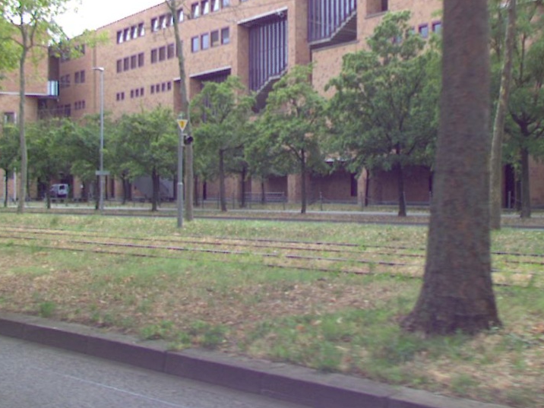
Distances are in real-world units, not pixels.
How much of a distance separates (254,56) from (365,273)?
5875cm

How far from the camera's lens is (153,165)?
142 feet

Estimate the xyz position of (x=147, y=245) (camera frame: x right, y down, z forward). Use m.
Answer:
(-3.07, 0.98, 18.67)

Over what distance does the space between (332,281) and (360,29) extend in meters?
48.3

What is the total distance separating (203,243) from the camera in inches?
762

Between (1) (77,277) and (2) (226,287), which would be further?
(1) (77,277)

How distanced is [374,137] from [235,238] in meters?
13.7

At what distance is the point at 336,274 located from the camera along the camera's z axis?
11356mm

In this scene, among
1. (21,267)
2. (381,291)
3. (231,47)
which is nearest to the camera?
(381,291)

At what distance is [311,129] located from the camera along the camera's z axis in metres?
38.7

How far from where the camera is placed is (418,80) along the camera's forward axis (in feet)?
108

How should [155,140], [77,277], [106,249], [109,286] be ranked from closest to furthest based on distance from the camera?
[109,286]
[77,277]
[106,249]
[155,140]

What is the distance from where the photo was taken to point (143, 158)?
140 ft

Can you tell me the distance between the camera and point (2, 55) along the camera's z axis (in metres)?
42.3

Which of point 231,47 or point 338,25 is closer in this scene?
point 338,25

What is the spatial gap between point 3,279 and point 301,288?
15.0 ft

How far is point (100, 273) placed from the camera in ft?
37.6

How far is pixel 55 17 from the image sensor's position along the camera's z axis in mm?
32118

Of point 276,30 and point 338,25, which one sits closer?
point 338,25

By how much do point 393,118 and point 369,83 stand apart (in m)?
4.72

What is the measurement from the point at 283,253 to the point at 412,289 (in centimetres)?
699

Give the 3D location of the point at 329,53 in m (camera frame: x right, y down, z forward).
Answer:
(4.49, -11.43, 58.61)

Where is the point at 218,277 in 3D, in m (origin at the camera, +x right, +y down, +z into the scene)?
(-0.72, 0.95, 10.14)
